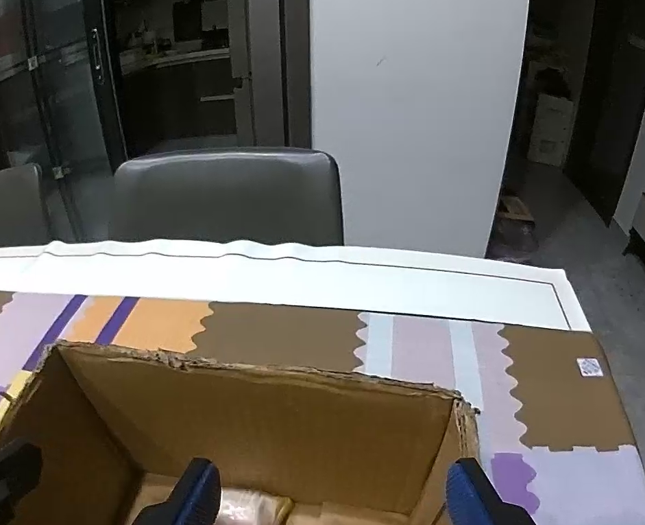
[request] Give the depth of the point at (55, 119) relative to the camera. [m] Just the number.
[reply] 1.406
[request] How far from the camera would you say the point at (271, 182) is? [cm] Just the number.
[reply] 59.5
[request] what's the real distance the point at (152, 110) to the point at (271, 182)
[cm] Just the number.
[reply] 314.2
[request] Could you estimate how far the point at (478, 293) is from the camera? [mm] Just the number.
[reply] 487
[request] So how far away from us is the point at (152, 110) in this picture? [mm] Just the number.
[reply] 3180
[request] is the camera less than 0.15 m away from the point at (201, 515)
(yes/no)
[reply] Yes
